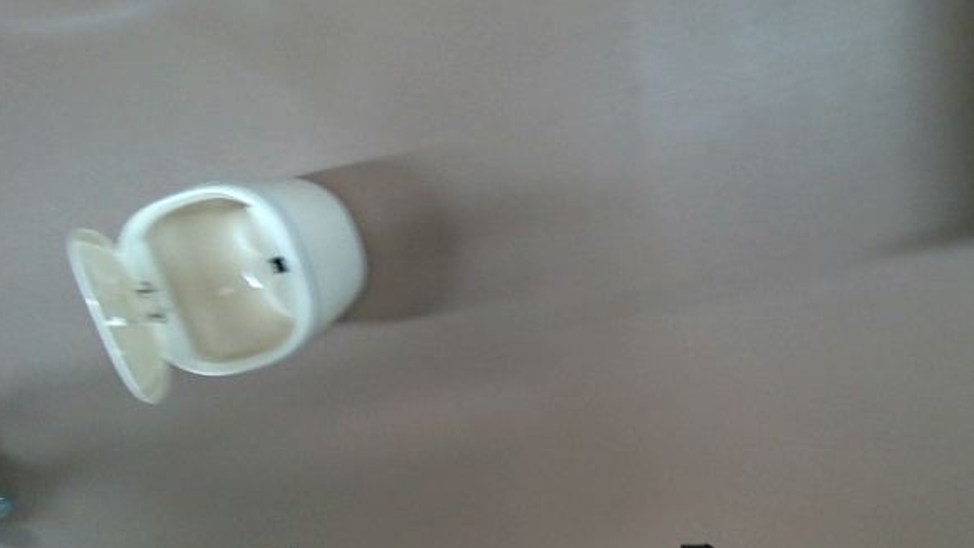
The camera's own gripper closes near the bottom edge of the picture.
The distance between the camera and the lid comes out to 417 millimeters.
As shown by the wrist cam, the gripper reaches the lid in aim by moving up.
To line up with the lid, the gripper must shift left.
